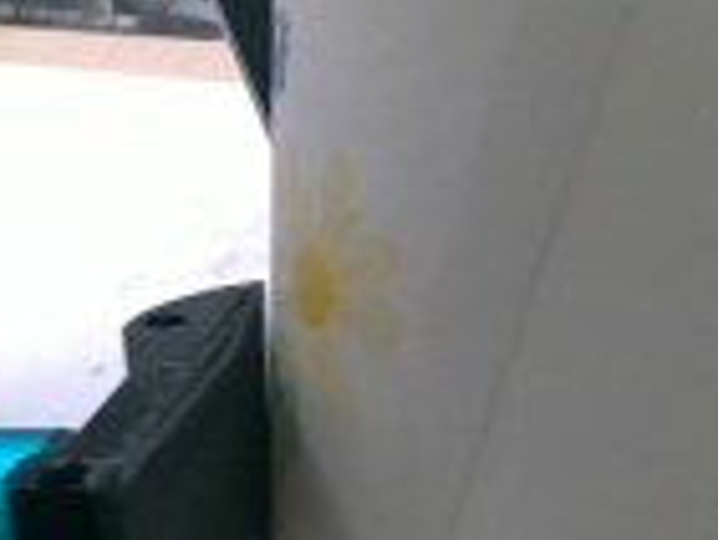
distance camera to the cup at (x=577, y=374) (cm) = 7.0
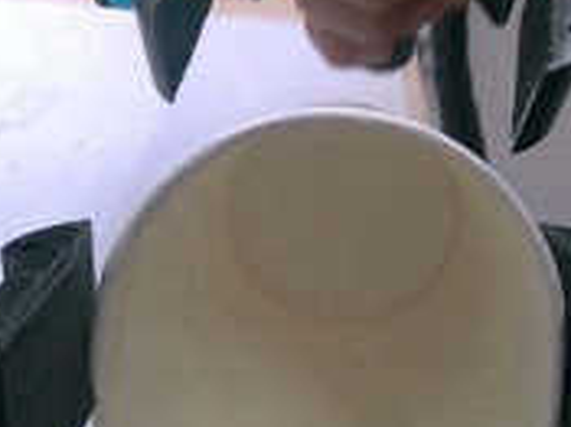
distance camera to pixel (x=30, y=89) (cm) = 39.6
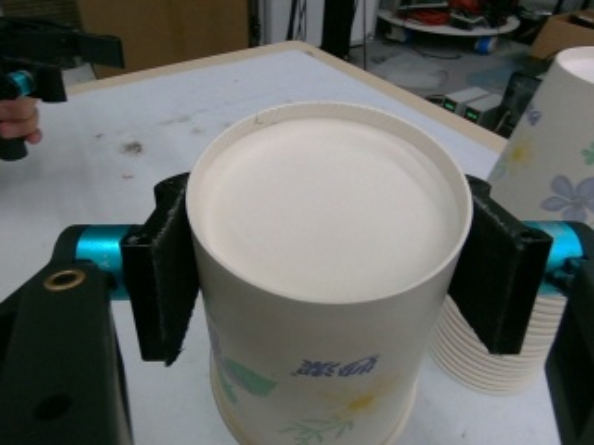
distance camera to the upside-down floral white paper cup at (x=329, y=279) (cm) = 7.4
